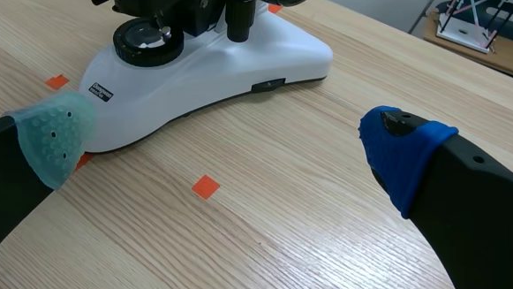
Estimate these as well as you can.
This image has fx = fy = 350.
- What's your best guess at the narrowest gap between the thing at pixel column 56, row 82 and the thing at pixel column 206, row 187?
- approx. 7.7 in
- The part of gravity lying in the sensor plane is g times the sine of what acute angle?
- approx. 36 degrees
